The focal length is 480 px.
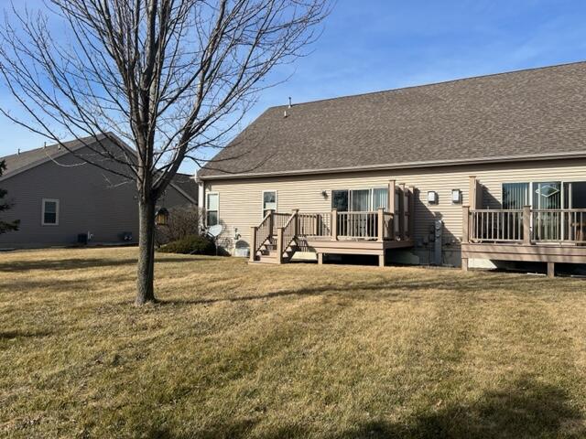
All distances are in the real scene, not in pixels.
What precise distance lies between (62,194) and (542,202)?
834 inches

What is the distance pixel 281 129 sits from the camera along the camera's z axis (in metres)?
19.4

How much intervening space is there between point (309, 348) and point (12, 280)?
7.25 metres

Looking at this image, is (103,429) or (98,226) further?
(98,226)

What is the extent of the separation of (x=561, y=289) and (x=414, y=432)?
686cm

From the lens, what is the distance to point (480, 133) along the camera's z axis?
14.1 meters

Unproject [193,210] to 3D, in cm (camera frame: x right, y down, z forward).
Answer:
(-399, -35, 1922)

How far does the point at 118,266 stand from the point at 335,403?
9593mm

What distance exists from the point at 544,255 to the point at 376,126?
7.82m

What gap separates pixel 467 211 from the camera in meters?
11.9

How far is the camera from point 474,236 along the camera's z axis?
39.2 ft

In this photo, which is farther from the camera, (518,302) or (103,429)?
(518,302)

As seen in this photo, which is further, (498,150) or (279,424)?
(498,150)

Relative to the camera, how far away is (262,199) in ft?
56.5

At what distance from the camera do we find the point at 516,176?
1286cm

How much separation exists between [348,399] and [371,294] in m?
4.49

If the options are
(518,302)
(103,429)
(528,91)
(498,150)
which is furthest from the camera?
(528,91)

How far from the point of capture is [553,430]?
3221 millimetres

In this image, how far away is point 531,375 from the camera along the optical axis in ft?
13.8

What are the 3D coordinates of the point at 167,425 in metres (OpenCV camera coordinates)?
(-0.85, 1.39, 3.22)

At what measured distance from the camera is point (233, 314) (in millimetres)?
6379

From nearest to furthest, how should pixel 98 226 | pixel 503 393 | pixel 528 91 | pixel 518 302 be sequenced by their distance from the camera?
pixel 503 393
pixel 518 302
pixel 528 91
pixel 98 226

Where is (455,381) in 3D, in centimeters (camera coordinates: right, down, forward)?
(137, 137, 404)
